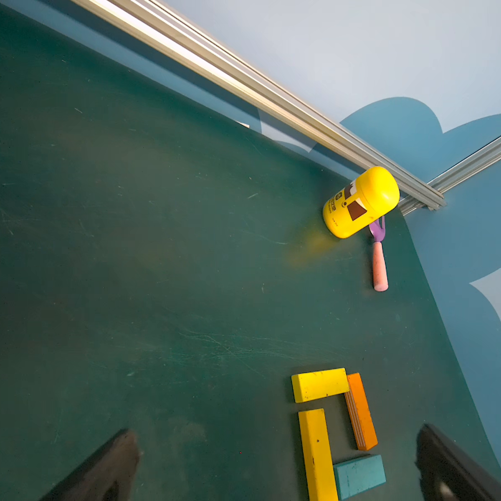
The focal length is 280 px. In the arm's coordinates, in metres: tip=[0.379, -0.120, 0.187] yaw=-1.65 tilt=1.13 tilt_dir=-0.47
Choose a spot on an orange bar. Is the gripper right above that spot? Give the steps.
Orange bar: at (355, 397)
Spot straight below the gripper: (134, 434)
Error right in the image ≈ 0.259 m
Error up in the image ≈ 0.041 m
Image right, in the arm's axes = (cos(yaw), sin(yaw)) = (cos(-1.65), sin(-1.65)) = (-0.079, -0.997)
Image up, in the arm's axes = (-sin(yaw), cos(yaw)) = (0.997, -0.079)
Move = error right × image right + error up × image up = 0.259 × (-0.079, -0.997) + 0.041 × (0.997, -0.079) = (0.020, -0.261) m
New position = tip + move = (0.379, -0.120) + (0.020, -0.261) = (0.399, -0.381) m
Length of the move = √(0.020² + (-0.261)²) = 0.262 m
Lined up (within 0.02 m)? 0.262 ≥ 0.02, so no
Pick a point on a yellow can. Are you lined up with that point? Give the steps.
Yellow can: at (366, 199)
Spot straight below the gripper: (134, 434)
Error right in the image ≈ 0.240 m
Error up in the image ≈ 0.290 m
Image right, in the arm's axes = (cos(yaw), sin(yaw)) = (cos(-1.65), sin(-1.65)) = (-0.079, -0.997)
Image up, in the arm's axes = (-sin(yaw), cos(yaw)) = (0.997, -0.079)
Move = error right × image right + error up × image up = 0.240 × (-0.079, -0.997) + 0.290 × (0.997, -0.079) = (0.270, -0.262) m
New position = tip + move = (0.379, -0.120) + (0.270, -0.262) = (0.649, -0.382) m
Length of the move = √(0.270² + (-0.262)²) = 0.376 m
Lined up (within 0.02 m)? 0.376 ≥ 0.02, so no
